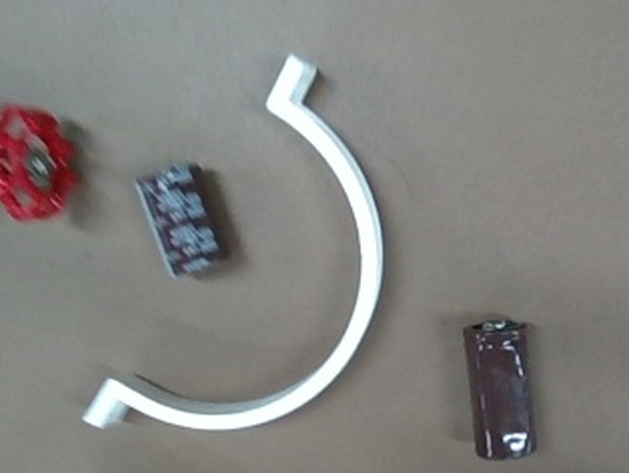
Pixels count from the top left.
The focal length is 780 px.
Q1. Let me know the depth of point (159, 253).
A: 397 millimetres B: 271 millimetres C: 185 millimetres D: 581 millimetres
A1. A

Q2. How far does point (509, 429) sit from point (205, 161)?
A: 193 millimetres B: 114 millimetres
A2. A

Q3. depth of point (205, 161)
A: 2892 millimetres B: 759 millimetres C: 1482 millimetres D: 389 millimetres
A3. D

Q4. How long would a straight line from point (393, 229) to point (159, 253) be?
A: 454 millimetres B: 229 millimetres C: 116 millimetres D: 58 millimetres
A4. C

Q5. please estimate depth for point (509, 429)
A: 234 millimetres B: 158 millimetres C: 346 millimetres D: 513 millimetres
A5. C

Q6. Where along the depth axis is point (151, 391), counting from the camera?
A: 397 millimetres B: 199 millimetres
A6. A

